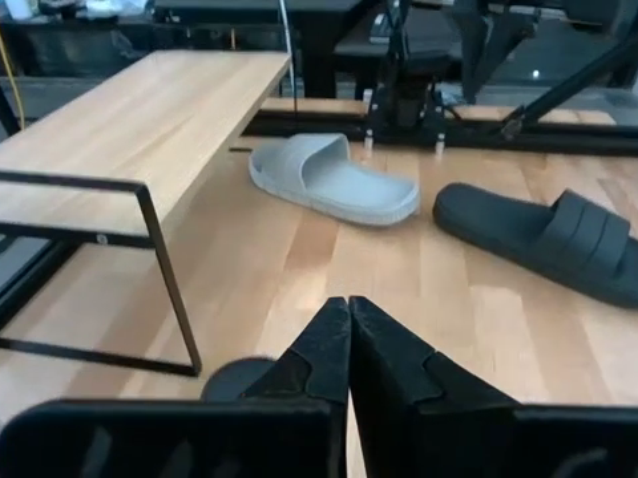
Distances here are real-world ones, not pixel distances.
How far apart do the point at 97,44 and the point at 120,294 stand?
3.002 meters

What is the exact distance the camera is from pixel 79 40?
9.191 feet

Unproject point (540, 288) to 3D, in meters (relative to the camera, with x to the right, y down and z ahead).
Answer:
(0.217, 0.049, 0.425)

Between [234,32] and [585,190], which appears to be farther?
[234,32]

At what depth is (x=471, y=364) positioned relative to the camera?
35.6 centimetres

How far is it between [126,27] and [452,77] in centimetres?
164.4

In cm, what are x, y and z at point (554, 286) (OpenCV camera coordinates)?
(23.3, 4.7, 42.8)

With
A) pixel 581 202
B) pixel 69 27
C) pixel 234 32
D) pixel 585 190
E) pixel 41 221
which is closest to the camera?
pixel 41 221

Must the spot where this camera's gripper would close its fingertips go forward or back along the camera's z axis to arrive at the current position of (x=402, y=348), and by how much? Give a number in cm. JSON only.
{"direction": "back", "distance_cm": 3.5}

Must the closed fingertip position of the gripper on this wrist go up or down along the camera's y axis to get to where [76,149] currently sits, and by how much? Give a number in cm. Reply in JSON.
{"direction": "up", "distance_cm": 9.6}

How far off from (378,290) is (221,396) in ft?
0.618

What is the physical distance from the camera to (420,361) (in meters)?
0.070

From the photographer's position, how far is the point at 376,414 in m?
0.076

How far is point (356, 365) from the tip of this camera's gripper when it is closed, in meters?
0.022

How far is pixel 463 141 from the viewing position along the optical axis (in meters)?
0.662

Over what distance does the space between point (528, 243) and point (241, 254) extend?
299 mm

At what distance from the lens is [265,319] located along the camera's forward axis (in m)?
0.397

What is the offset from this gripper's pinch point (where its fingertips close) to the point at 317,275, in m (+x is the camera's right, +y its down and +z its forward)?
(-0.010, 0.018, 0.335)

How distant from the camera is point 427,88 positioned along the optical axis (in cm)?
63.0

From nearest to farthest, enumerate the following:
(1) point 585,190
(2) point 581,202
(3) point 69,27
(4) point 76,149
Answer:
1. (4) point 76,149
2. (2) point 581,202
3. (1) point 585,190
4. (3) point 69,27

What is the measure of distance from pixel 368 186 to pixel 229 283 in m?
0.205

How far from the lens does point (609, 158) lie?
2.086 ft

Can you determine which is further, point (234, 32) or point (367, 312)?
point (234, 32)

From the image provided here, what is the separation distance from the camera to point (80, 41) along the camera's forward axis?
281.1cm

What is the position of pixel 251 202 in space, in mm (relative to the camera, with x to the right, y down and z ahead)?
(-87, -47, 555)

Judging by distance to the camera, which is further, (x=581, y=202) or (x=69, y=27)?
(x=69, y=27)

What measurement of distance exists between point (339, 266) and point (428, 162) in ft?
0.867
